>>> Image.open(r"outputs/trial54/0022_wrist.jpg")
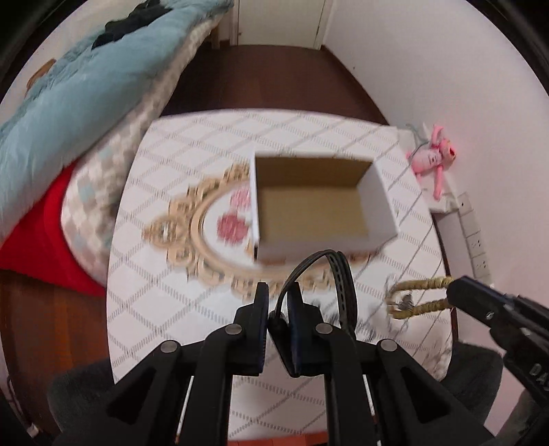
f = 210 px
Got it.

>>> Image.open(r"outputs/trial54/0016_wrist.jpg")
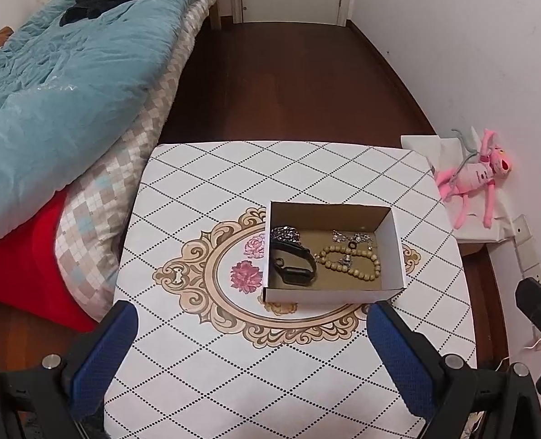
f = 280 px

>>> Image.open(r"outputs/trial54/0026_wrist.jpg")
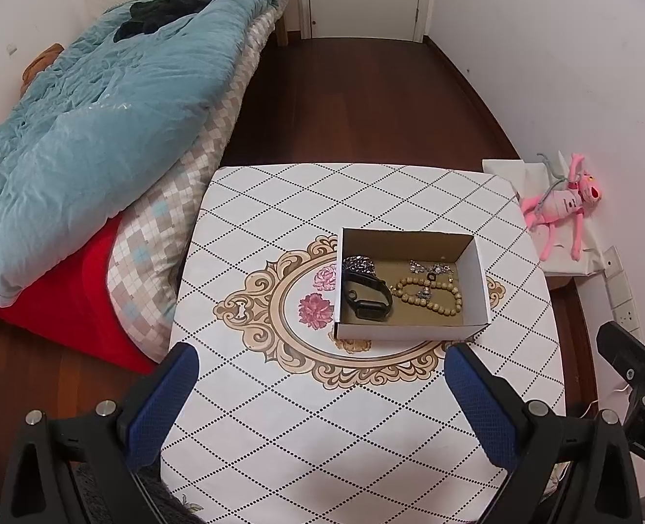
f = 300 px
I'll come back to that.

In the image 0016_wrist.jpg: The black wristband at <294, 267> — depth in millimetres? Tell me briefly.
Somewhere near 359 mm.
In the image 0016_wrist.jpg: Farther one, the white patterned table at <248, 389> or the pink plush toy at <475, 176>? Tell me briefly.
The pink plush toy lies farther out.
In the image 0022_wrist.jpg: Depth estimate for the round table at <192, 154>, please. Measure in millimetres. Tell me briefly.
324 mm, roughly.
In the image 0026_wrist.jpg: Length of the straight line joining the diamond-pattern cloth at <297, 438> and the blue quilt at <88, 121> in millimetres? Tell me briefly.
575 mm or so.
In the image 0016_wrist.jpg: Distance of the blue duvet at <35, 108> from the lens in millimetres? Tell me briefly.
Depth: 332 mm.
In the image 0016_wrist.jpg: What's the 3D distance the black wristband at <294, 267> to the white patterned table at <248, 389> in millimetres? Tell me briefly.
Approximately 172 mm.
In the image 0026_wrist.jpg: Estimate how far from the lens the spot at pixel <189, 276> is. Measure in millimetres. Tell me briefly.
I'd say 407 mm.
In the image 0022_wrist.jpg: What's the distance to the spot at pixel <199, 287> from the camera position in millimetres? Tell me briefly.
I'd estimate 250 mm.
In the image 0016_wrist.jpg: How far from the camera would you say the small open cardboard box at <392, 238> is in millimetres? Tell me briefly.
The depth is 355 mm.
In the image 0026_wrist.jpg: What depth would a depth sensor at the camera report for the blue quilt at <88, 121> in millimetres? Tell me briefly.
Somewhere near 347 mm.
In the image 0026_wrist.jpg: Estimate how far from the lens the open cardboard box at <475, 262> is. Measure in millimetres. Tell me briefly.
Around 340 mm.
